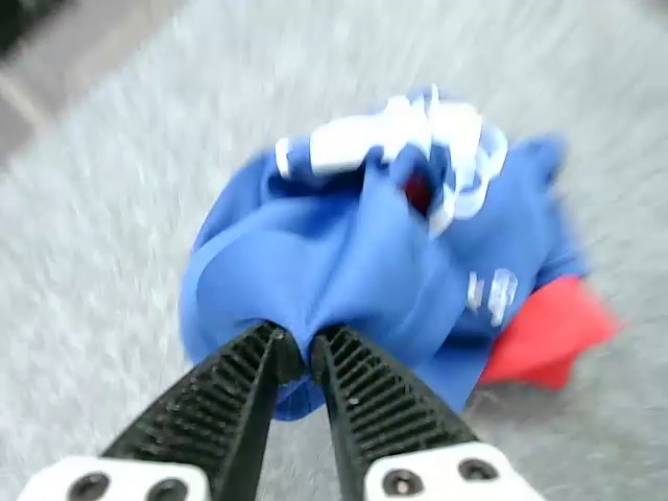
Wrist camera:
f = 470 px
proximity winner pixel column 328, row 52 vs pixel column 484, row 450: pixel column 484, row 450
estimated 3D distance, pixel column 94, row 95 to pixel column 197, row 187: 11.5 cm
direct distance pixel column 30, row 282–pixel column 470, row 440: 33.9 cm
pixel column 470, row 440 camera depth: 8.1 cm
